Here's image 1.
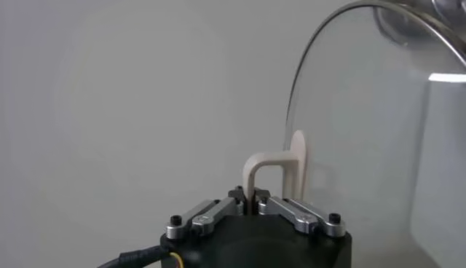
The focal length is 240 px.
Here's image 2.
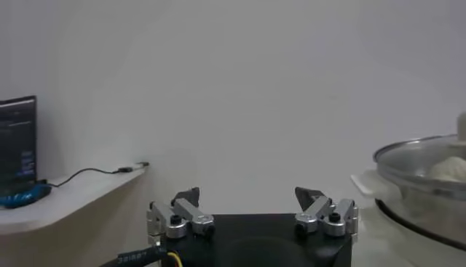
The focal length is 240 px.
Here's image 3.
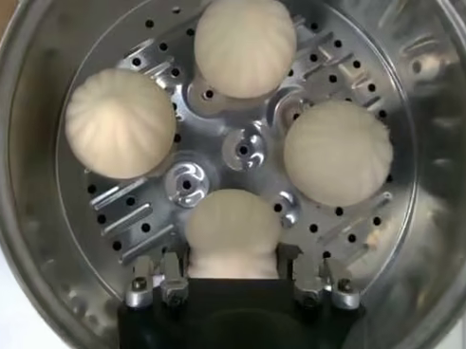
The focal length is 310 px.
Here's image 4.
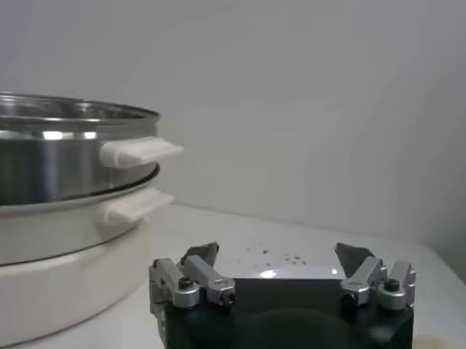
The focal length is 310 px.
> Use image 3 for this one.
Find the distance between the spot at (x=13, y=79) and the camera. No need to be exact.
0.17 m.
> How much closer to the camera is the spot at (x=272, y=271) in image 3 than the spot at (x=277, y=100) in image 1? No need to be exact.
0.34 m.
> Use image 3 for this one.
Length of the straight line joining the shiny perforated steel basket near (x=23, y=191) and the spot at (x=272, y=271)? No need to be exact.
0.16 m.
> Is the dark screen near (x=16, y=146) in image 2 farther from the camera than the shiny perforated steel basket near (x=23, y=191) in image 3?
Yes.
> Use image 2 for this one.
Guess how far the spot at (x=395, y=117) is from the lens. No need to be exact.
0.61 m.
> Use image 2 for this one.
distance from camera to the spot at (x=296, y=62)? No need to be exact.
0.62 m.
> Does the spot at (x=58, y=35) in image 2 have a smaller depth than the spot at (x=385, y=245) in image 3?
No.
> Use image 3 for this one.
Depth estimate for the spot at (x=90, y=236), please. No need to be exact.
0.22 m.
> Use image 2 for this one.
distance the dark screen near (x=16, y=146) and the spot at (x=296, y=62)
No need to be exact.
0.81 m.
